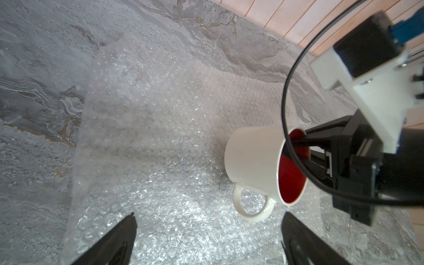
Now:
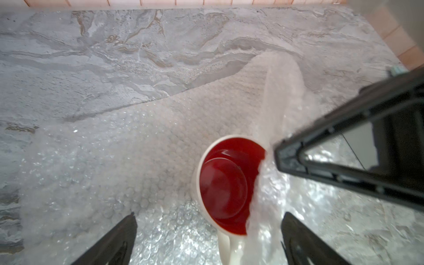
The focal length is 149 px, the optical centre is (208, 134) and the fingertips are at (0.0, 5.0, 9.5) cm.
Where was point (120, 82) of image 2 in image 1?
[199, 57]
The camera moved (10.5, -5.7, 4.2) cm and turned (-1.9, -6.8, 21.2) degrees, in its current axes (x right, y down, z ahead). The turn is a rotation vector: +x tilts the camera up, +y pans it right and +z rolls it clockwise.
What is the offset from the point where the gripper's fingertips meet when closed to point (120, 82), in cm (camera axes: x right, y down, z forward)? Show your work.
Match in image 1: (199, 57)
Lens distortion: small
Corrected for the turn = (199, 57) rotated by (1.9, 6.8, -21.2) degrees = (188, 57)
Shift in x = 188 - 120 = 68 px
Pixels from centre = 188 - 208 = -20 px
Depth = (focal length × move right - pixels from centre × move ahead) / shift = (149 × 10.5 - (-20) × 4.2) / 68 = (1564.5 - (-84)) / 68 = 1648.5 / 68 = 24.2 cm
Right of the camera ≈ -14.5 cm
Down from the camera ≈ -8.1 cm
Offset = (right, down, depth) - fingertips = (-14.5, -8.1, 24.2) - (0.0, 5.0, 9.5) = (-14.5, -13.1, 14.7) cm
Between the fingers? no
